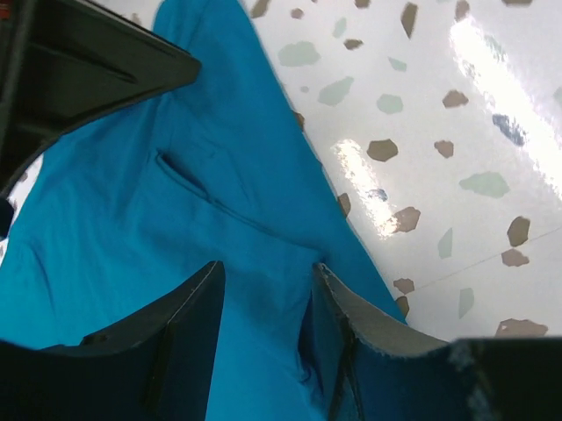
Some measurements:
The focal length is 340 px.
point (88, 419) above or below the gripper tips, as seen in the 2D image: below
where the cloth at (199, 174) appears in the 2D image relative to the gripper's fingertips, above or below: above
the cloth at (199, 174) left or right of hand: left
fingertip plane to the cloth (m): 0.09
